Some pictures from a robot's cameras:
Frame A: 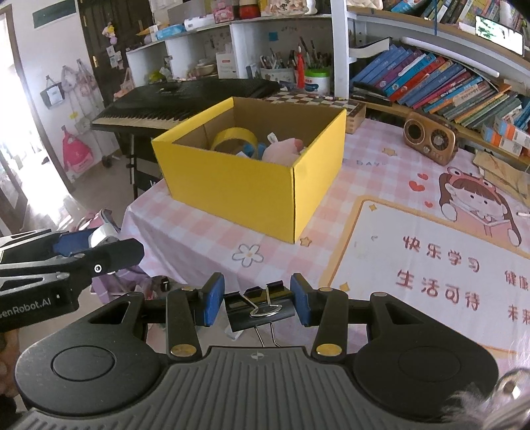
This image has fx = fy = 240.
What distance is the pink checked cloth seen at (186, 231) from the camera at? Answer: The distance between the lens and the pink checked cloth seen at (186, 231) is 361 mm.
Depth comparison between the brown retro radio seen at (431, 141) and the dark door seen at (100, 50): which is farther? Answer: Of the brown retro radio seen at (431, 141) and the dark door seen at (100, 50), the one farther from the camera is the dark door.
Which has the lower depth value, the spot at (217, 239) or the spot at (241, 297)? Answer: Of the spot at (217, 239) and the spot at (241, 297), the camera is closer to the spot at (241, 297).
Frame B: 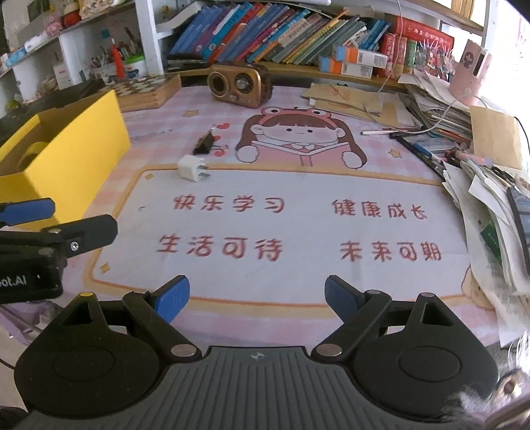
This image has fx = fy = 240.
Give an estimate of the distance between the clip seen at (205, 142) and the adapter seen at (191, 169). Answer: The distance separating the clip seen at (205, 142) and the adapter seen at (191, 169) is roughly 75 mm.
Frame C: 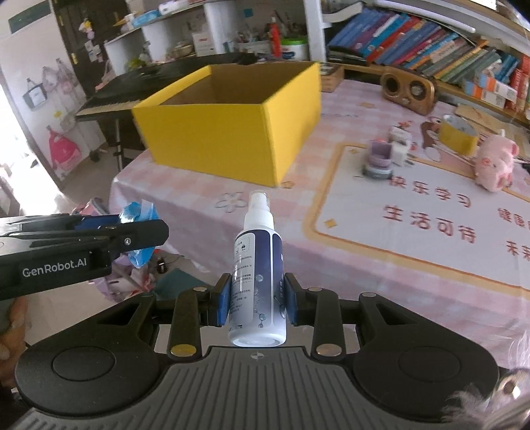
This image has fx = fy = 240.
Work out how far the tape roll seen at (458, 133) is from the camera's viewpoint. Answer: The distance from the camera to the tape roll seen at (458, 133) is 308 mm.
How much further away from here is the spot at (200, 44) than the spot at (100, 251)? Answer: The depth of the spot at (200, 44) exceeds that of the spot at (100, 251) by 715 mm.
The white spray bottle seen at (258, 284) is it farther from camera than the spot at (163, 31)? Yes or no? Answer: no
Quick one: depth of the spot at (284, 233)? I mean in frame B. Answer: The z-distance from the camera to the spot at (284, 233) is 267 mm.
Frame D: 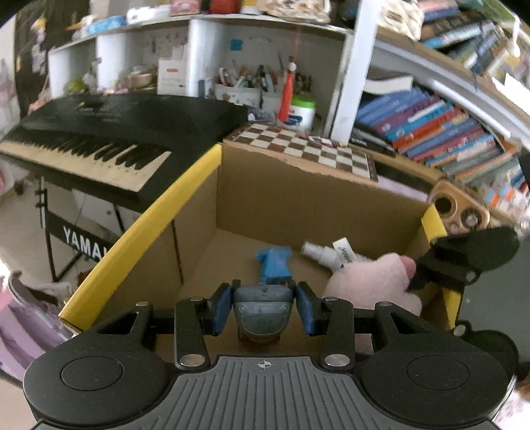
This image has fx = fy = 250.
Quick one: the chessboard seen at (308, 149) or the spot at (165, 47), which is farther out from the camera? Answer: In this photo, of the spot at (165, 47) and the chessboard seen at (308, 149), the more distant one is the spot at (165, 47).
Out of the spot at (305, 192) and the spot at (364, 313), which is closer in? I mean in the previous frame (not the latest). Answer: Out of the spot at (305, 192) and the spot at (364, 313), closest to the camera is the spot at (364, 313).
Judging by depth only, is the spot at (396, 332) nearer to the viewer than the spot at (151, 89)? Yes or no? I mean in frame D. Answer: yes
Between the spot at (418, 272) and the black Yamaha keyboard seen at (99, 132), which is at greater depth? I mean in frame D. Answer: Comparing the spot at (418, 272) with the black Yamaha keyboard seen at (99, 132), the object at greater depth is the black Yamaha keyboard seen at (99, 132).
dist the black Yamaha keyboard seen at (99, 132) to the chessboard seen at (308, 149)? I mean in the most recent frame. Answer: The black Yamaha keyboard seen at (99, 132) and the chessboard seen at (308, 149) are 467 mm apart.
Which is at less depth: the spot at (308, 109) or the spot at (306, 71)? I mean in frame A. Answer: Comparing the spot at (308, 109) and the spot at (306, 71), the smaller distance from the camera belongs to the spot at (308, 109).
